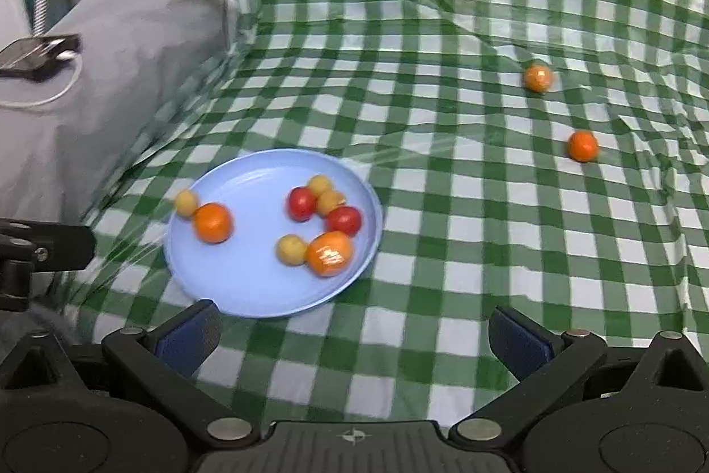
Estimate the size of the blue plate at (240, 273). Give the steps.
Real span ~ 19.9 cm
Edge pixels: (169, 268), (377, 198)
Span in pixels = sqrt((377 - 169)**2 + (268 - 198)**2) = 219 px
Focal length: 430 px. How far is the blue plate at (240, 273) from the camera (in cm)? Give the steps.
Depth = focal length * real span / span in pixels = 430 * 19.9 / 219 = 39.1 cm
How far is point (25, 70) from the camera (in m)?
0.33
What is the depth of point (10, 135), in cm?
30.4
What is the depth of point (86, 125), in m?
0.38
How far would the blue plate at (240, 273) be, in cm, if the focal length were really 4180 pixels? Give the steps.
Depth = focal length * real span / span in pixels = 4180 * 19.9 / 219 = 379.8 cm
